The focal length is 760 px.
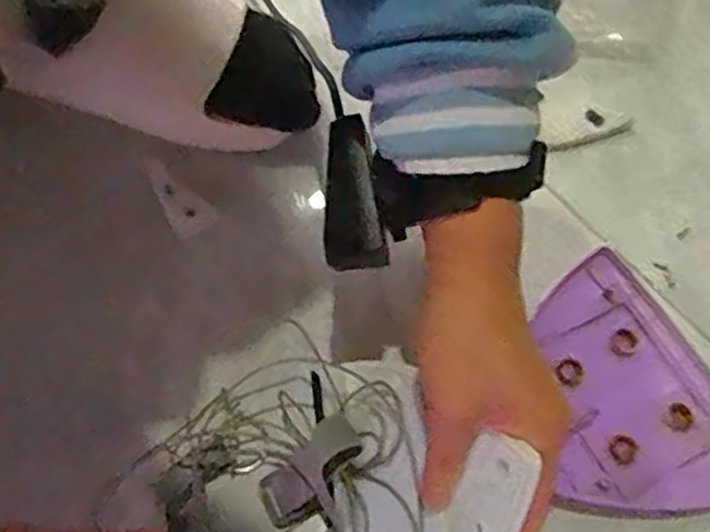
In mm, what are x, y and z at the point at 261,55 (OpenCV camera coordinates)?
(-63, -141, 513)

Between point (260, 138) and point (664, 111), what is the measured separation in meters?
0.289

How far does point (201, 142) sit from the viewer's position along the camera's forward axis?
51.1cm

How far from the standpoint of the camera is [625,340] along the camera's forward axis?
45.8 centimetres

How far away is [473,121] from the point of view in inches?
12.59

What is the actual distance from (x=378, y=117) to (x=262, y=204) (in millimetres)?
186

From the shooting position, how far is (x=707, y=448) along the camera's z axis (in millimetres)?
432

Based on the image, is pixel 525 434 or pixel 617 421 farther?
pixel 617 421

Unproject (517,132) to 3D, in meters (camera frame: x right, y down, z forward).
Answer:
(0.068, -0.056, 0.324)

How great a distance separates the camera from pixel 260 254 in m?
0.494

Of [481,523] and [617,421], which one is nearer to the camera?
[481,523]

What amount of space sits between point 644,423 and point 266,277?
0.242 m

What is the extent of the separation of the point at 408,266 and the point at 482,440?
0.156m

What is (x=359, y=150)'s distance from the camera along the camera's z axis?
359 millimetres

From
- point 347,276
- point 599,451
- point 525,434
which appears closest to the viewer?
point 525,434

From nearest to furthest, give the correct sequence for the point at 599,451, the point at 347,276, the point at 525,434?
the point at 525,434, the point at 599,451, the point at 347,276

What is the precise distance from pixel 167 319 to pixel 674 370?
310 millimetres

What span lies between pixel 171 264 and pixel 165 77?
0.124 metres

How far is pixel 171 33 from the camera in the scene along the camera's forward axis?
1.633ft

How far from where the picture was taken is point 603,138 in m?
0.531

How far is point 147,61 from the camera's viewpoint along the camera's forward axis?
505 millimetres

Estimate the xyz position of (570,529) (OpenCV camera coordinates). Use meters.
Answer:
(0.120, 0.147, 0.423)

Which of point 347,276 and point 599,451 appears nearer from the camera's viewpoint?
point 599,451
